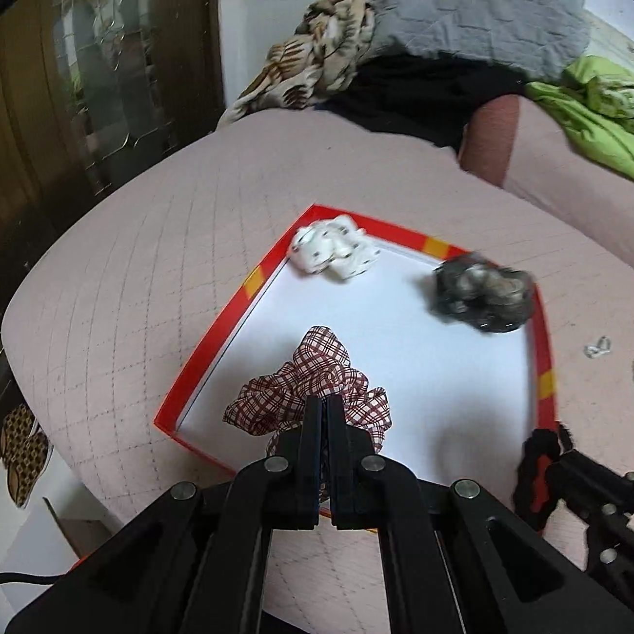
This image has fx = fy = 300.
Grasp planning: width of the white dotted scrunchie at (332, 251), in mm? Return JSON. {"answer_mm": 60}
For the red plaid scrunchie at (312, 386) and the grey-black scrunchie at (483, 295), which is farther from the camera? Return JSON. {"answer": "grey-black scrunchie"}
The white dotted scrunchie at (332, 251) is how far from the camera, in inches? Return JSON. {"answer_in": 9.3}
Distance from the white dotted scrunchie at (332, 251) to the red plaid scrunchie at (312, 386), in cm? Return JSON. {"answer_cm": 12.4}
